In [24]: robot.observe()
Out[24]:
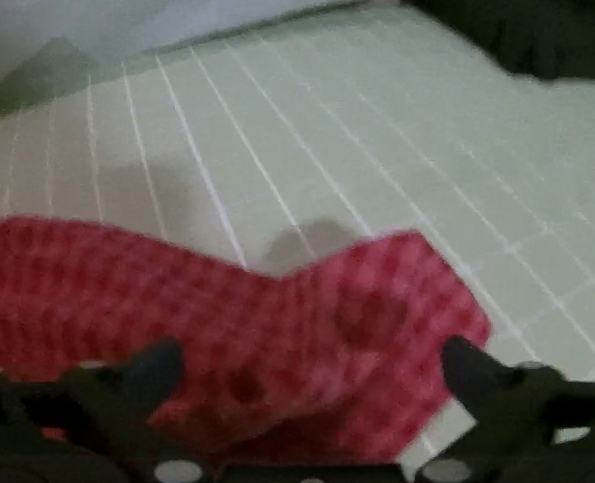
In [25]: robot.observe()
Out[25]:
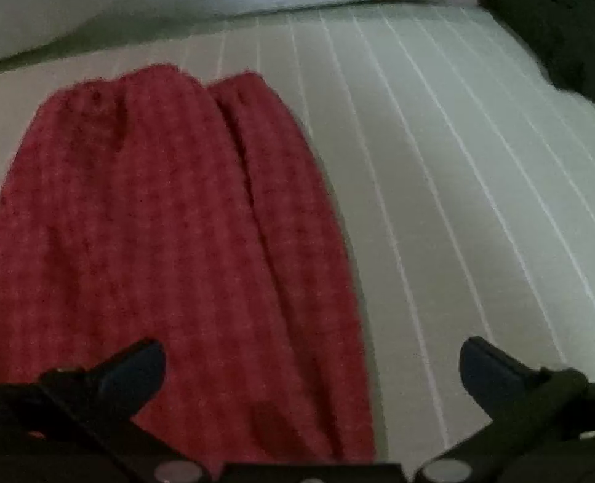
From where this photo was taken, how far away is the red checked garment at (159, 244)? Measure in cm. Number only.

25.8

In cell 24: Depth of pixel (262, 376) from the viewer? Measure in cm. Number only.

18.8

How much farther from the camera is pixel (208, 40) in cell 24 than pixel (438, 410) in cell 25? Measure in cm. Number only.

26.2

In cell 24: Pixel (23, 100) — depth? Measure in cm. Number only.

38.4

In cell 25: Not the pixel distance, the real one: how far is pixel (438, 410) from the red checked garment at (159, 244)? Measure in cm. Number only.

17.5

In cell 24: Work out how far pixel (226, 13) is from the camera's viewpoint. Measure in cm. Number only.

42.7

